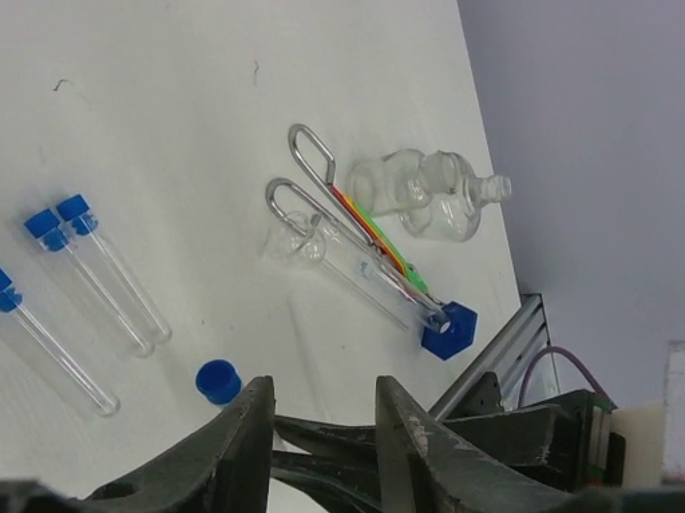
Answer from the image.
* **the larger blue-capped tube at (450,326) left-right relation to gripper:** Right
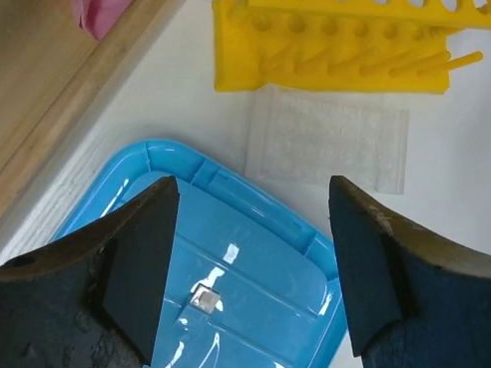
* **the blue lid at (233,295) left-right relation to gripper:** Left
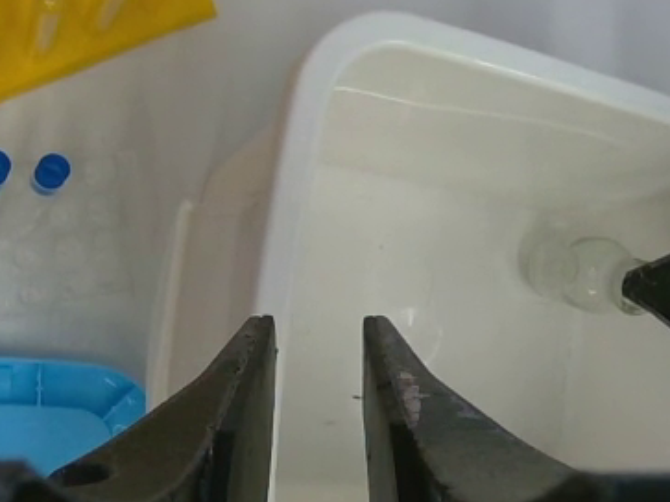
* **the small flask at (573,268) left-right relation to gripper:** Right
